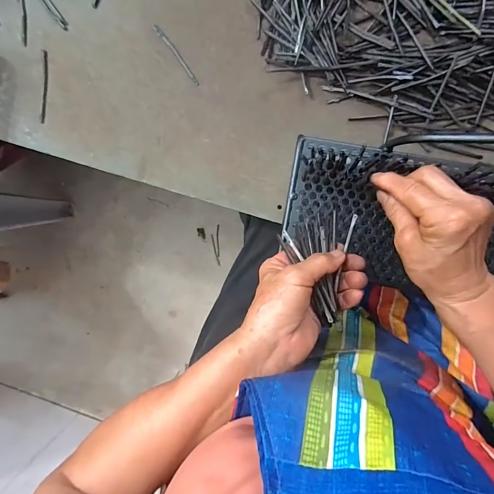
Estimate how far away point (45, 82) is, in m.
0.444
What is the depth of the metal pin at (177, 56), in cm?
43.1
